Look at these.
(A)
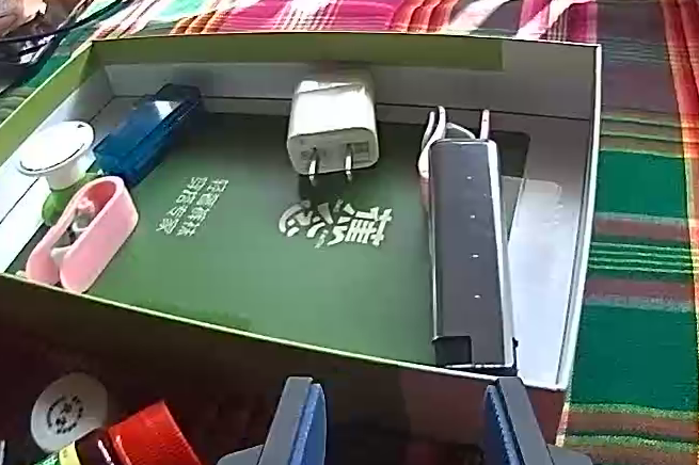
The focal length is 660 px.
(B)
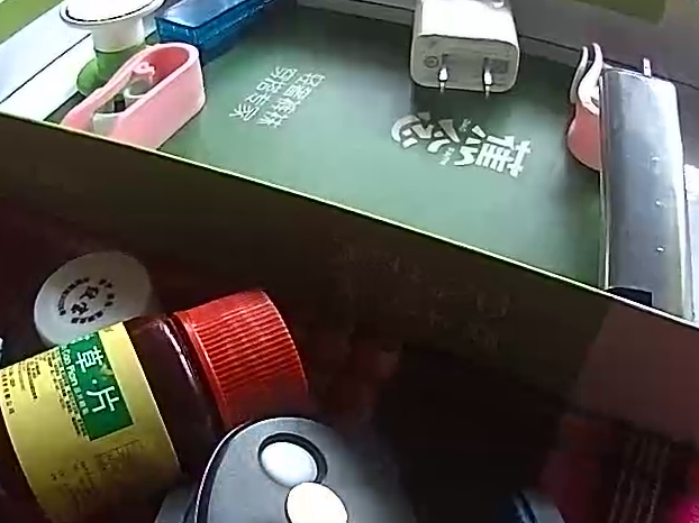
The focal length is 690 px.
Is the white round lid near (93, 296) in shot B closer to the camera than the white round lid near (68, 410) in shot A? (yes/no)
Yes.

